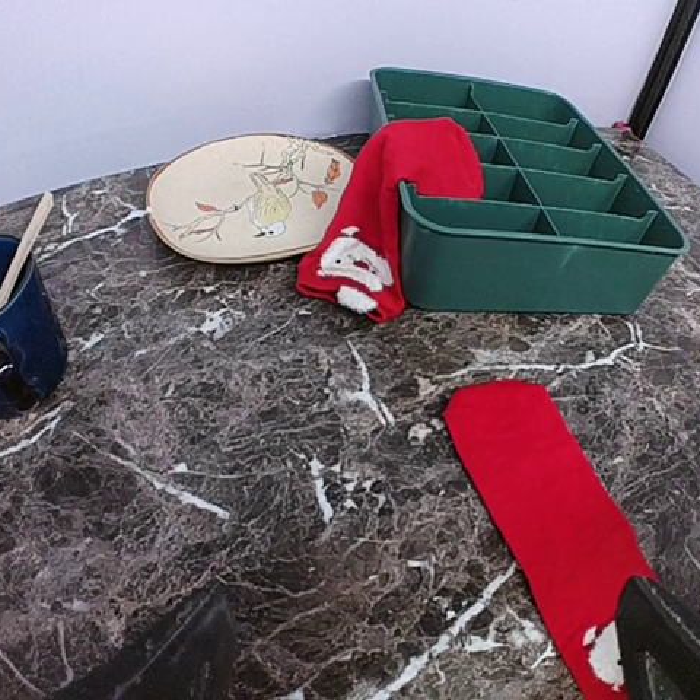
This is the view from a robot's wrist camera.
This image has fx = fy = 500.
**Quick check: fingertips to the sock at (570,540), along the approach axis, how far?**
Approx. 138 millimetres

**Please say if the blue mug is on the left or right of the tool.**
Left

**Give the two-axis move, ignoring depth, that centers the gripper on the green compartment tray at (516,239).**
63 millimetres right, 24 millimetres up

**Tell me whether the sock at (570,540) is left or right of the end effector.**
Right

**What is the depth value of the blue mug?**
Approx. 215 millimetres

